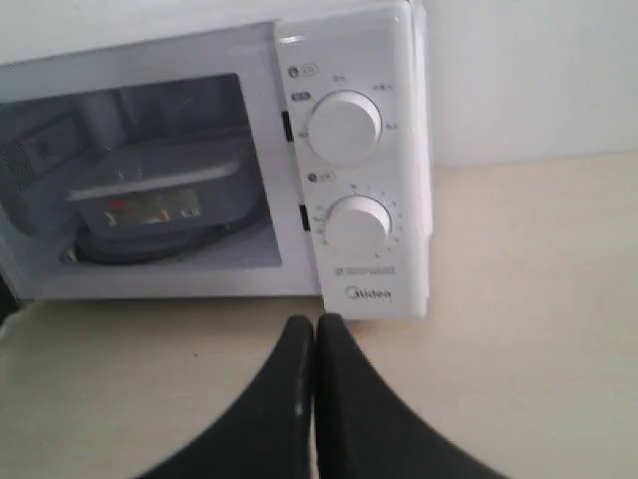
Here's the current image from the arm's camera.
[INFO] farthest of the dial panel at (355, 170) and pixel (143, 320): Pixel (143, 320).
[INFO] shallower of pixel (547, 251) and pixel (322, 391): Pixel (322, 391).
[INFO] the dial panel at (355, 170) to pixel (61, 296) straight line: 355 mm.
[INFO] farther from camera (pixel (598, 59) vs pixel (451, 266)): Pixel (598, 59).
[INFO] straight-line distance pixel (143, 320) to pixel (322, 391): 421 mm.
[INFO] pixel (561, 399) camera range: 324 mm.
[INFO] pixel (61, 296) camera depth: 504 mm.
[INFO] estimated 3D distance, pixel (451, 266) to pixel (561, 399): 168 mm.
